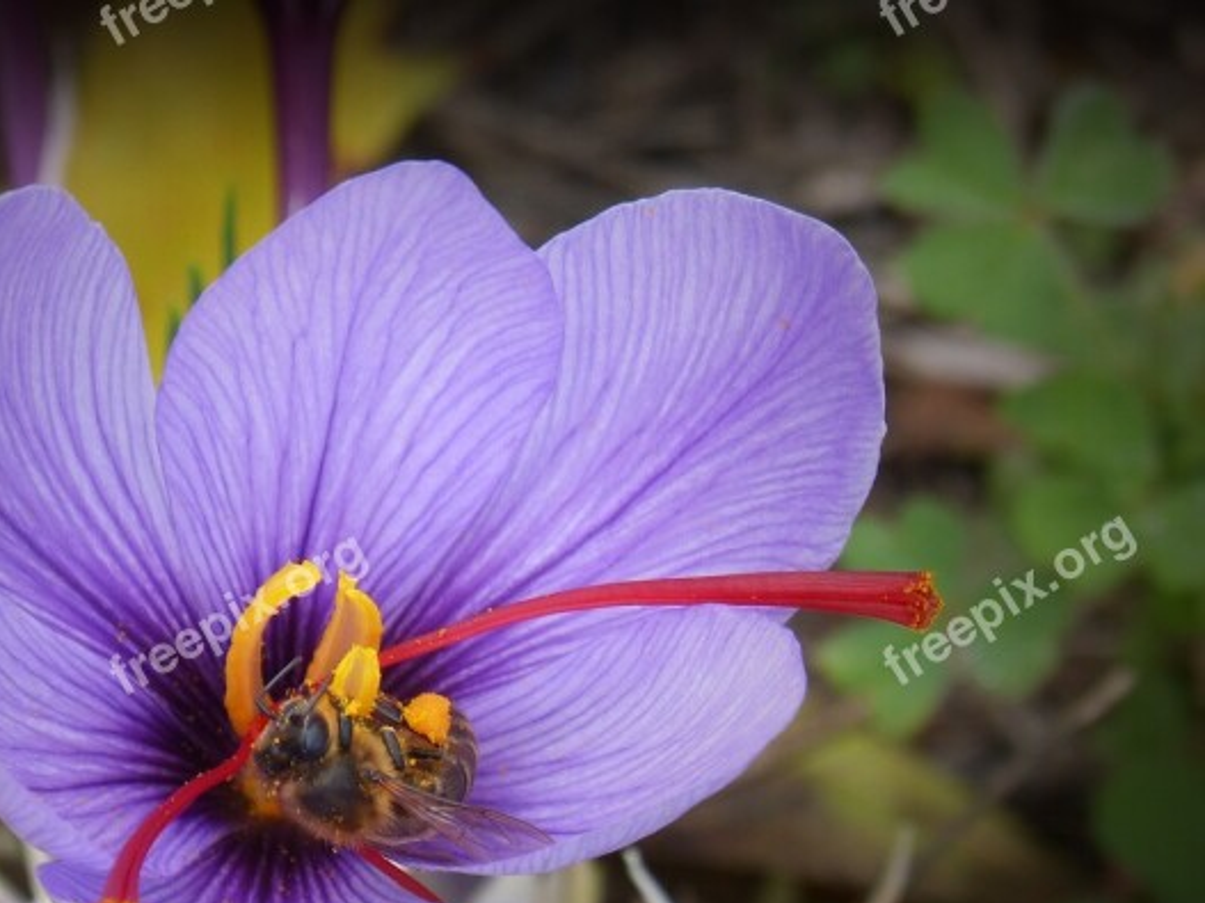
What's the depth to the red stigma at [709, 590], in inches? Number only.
6.0
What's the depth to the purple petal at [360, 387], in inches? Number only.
6.3
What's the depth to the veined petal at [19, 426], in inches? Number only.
6.1
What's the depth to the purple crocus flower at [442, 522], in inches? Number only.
6.4
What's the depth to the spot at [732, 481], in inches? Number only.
6.2
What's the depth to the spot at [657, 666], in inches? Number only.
6.2
